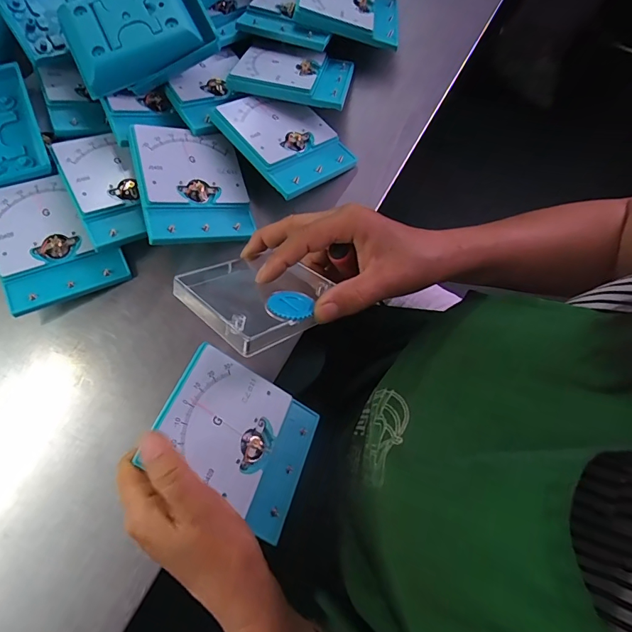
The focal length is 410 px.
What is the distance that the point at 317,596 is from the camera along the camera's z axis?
46.6cm

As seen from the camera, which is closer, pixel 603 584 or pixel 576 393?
pixel 603 584

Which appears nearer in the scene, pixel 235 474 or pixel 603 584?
pixel 603 584

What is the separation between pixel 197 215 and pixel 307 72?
0.624ft

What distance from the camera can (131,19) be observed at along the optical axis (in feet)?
1.03

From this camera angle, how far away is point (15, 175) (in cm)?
31.7

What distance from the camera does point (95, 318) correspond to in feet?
1.10

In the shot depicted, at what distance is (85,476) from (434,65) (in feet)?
1.70

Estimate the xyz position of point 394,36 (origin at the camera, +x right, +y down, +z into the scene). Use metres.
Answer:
(0.081, -0.299, 0.420)

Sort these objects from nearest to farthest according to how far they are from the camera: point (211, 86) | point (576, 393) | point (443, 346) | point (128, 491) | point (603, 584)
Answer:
point (603, 584), point (576, 393), point (128, 491), point (443, 346), point (211, 86)

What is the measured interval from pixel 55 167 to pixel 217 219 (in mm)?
154

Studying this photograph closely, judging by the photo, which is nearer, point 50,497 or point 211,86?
point 50,497

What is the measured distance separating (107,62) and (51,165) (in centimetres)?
10.4

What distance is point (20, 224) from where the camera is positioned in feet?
1.02

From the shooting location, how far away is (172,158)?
1.097 ft

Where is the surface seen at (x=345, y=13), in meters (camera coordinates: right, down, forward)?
(0.029, -0.314, 0.399)

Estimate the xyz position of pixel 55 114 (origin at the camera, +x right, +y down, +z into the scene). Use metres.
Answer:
(-0.242, -0.187, 0.333)

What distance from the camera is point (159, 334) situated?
0.34m

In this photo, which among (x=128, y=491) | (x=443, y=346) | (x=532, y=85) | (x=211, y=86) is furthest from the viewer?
(x=532, y=85)

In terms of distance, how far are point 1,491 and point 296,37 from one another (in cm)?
48.0

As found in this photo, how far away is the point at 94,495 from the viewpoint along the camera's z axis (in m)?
0.30

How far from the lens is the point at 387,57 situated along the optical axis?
42.5 cm

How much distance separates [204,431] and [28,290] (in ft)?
0.61
